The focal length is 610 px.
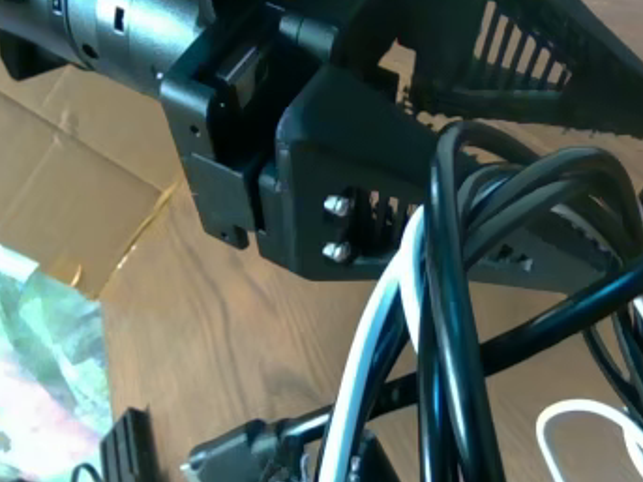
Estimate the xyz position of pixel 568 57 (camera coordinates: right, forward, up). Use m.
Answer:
(0.067, 0.168, 0.049)

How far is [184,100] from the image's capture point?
0.130 metres

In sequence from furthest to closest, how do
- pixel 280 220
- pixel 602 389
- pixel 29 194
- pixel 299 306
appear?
pixel 29 194
pixel 299 306
pixel 602 389
pixel 280 220

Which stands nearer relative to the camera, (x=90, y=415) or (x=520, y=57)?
(x=520, y=57)

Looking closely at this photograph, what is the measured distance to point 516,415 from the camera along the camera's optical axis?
0.347 metres

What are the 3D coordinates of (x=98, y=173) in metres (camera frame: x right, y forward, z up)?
(-0.331, 0.903, 0.099)

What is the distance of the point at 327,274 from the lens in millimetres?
167

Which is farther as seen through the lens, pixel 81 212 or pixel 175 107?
pixel 81 212

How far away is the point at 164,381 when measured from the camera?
0.672m

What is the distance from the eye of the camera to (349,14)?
0.139m

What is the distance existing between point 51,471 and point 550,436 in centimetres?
105.3

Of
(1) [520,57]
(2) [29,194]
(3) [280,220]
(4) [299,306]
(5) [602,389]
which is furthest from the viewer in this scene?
(2) [29,194]

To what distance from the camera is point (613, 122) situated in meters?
0.176

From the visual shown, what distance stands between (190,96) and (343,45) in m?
0.037

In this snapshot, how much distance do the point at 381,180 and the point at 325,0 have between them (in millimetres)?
44

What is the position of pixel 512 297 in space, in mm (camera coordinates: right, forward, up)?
(122, 390, -36)

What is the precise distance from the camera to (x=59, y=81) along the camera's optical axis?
83.1 centimetres

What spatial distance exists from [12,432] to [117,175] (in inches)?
20.24

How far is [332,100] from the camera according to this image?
126 millimetres

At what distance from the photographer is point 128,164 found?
35.94 inches

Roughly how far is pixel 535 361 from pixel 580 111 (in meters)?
0.214

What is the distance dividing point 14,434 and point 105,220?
442 millimetres
